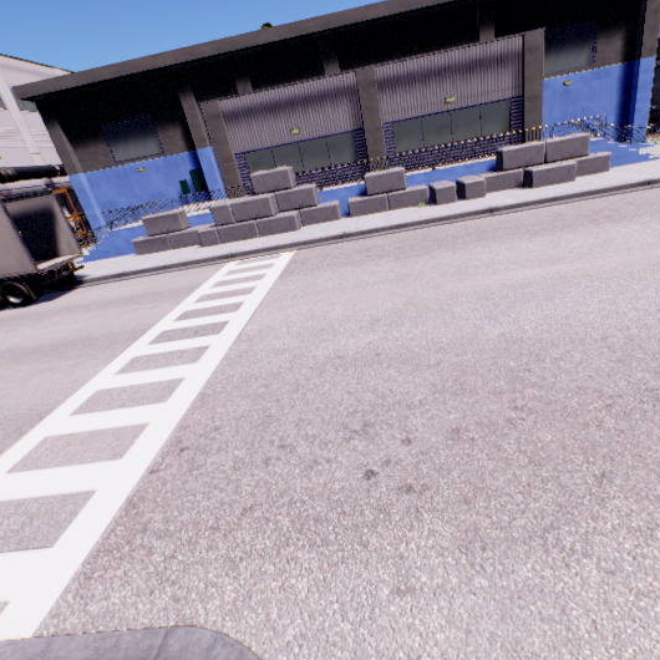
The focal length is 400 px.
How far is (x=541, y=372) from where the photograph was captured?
5564mm

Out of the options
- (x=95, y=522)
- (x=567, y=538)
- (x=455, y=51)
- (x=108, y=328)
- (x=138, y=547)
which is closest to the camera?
(x=567, y=538)

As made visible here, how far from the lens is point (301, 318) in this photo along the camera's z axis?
9.54 meters

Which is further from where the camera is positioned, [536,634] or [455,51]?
[455,51]

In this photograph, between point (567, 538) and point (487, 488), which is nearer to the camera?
point (567, 538)

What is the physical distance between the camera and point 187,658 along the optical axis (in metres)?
3.13

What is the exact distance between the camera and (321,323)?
29.5 feet

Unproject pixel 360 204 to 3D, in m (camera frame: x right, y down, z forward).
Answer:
(1.58, -6.18, 19.87)

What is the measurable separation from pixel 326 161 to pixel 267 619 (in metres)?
21.8

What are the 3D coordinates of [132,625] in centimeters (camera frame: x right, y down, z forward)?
(-172, 260, 356)

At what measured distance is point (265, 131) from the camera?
843 inches

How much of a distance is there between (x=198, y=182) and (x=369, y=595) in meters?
32.0

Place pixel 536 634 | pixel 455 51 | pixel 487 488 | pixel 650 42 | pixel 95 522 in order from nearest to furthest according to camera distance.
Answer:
1. pixel 536 634
2. pixel 487 488
3. pixel 95 522
4. pixel 455 51
5. pixel 650 42

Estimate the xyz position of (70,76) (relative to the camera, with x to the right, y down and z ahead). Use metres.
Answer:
(-16.93, -16.61, 27.93)

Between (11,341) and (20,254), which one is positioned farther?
(20,254)

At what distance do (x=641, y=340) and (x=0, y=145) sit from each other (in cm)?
4434

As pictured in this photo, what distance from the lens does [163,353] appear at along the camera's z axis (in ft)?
30.6

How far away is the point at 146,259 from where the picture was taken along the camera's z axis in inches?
804

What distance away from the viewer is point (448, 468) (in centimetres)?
434

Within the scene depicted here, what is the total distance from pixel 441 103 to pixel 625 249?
14.4 m

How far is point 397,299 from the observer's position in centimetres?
937

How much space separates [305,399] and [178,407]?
7.40 feet

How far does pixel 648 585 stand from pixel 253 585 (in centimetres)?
325
